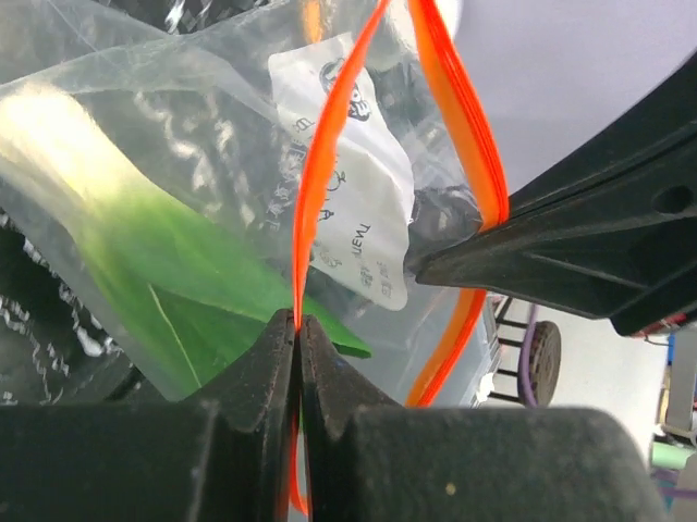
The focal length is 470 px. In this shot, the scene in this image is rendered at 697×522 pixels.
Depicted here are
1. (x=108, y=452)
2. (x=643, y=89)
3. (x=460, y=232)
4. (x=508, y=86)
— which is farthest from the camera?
(x=508, y=86)

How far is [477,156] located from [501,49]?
554 mm

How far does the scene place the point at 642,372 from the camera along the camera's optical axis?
2.552 metres

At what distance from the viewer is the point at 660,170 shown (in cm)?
15.0

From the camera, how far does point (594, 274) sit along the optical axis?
0.575 feet

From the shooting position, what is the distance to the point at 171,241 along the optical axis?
0.193 meters

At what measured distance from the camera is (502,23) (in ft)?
2.012

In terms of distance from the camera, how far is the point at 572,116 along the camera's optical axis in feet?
2.101

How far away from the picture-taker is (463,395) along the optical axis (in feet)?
2.947

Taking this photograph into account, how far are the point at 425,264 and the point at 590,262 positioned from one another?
5.7 centimetres

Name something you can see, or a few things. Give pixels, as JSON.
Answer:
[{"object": "zipper", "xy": [320, 185]}]

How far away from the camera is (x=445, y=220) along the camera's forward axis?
0.573 feet

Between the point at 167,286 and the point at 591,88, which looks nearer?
the point at 167,286

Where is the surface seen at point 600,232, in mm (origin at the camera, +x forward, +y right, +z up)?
(158, 80, 9)

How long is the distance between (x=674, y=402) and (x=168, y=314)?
851 mm

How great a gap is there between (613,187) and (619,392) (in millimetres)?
2753

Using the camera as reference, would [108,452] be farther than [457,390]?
No

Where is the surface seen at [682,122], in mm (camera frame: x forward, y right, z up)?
(149, 99, 41)
